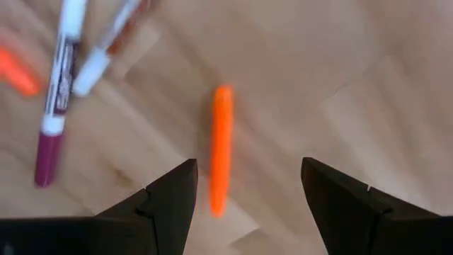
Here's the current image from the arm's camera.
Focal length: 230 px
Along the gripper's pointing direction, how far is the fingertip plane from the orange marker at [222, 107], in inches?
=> About 1.6 inches, forward only.
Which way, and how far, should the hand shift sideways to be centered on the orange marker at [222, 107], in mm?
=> Looks like 15 millimetres to the left.
